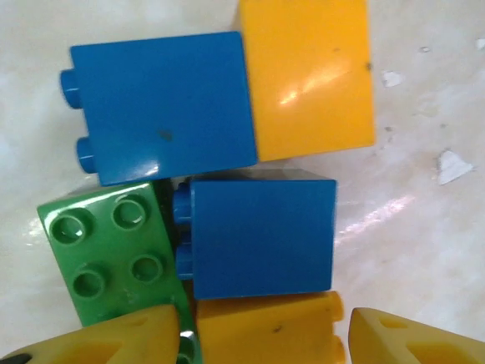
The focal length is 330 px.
Question: Which side of the green brick at (x=108, y=235) would I tap, right or left as seen in the image, to move it closer to the yellow brick at (x=306, y=46)?
Options: right | left
Answer: left

Question: If the camera image were flipped horizontally, on which side of the yellow brick at (x=306, y=46) would the green brick at (x=108, y=235) appear, right or left?
Options: left | right
Answer: right

Question: Compared with panning left, does panning the camera right carry less or more chance of the blue brick at (x=165, y=103) blocking the middle of the view?
Options: more | less
Answer: less

Question: Viewed upside down, would the blue brick at (x=165, y=103) look higher in the photo than the yellow brick at (x=306, y=46)?
Options: yes | no
Answer: yes

